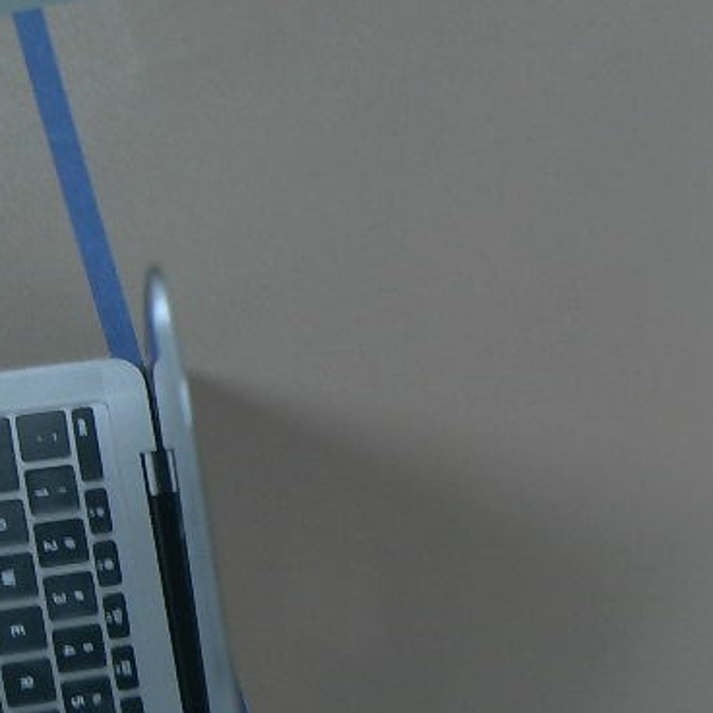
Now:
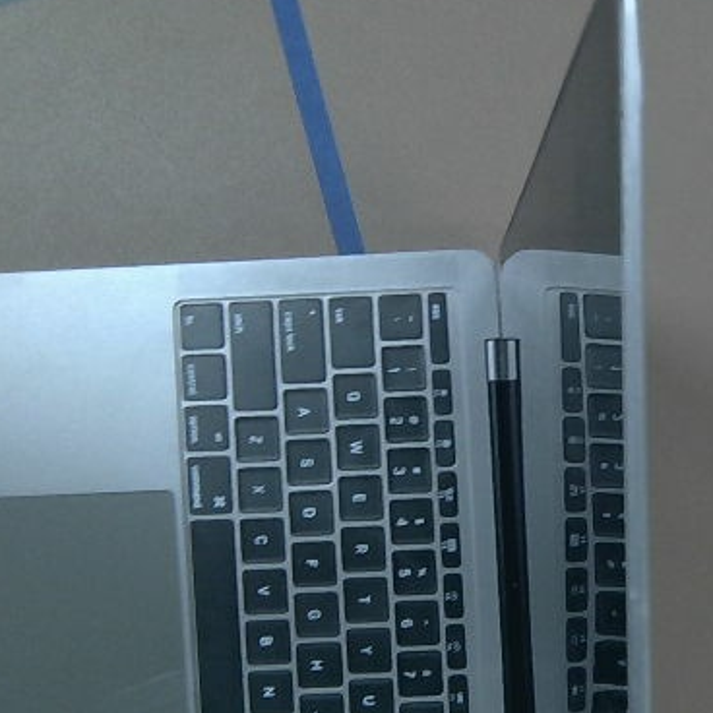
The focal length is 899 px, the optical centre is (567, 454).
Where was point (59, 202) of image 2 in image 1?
out of view
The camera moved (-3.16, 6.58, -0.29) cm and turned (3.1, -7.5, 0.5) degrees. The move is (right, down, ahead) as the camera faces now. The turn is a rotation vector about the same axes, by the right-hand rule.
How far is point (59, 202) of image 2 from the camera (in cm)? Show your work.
Match in image 1: out of view, so can't triangulate
Estimated depth ≈ 35.3 cm
